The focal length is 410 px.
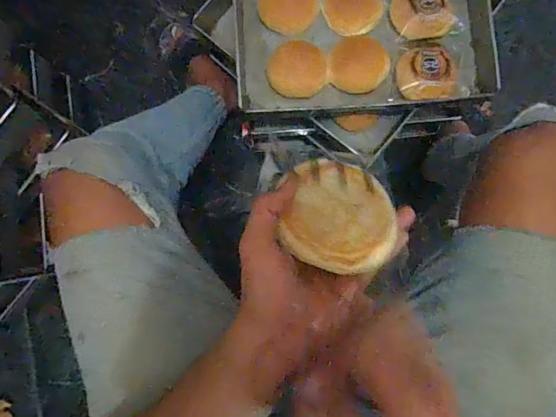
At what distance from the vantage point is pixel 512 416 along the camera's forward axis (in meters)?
0.376

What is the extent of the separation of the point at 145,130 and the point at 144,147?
0.133 ft

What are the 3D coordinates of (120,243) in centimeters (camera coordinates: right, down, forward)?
(-17.2, 3.7, 47.0)

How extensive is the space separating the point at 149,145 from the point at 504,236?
457mm

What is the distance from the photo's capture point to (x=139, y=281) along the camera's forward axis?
1.534ft

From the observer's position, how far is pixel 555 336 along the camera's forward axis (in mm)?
389

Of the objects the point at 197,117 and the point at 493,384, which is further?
the point at 197,117

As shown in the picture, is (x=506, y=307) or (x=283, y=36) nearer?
(x=506, y=307)

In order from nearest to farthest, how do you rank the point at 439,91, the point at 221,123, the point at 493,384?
the point at 493,384 → the point at 439,91 → the point at 221,123

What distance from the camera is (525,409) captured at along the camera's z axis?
0.378 m

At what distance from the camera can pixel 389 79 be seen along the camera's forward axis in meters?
0.670

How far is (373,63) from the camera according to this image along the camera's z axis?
66.1 centimetres

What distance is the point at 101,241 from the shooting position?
1.514 ft

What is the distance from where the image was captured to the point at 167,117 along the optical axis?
2.159 ft

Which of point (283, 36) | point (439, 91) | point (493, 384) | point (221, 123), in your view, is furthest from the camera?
point (221, 123)

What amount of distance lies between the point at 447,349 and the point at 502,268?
93 mm

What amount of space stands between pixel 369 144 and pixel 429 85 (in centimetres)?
14.4

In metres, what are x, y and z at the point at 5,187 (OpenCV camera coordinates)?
(-0.386, -0.033, 0.606)

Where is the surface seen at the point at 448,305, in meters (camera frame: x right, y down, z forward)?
(0.168, 0.094, 0.412)

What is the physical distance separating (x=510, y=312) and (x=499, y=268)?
4.0 cm

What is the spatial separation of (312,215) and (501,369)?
0.230m

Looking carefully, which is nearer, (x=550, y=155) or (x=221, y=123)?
(x=550, y=155)

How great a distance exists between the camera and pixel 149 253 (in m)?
0.482
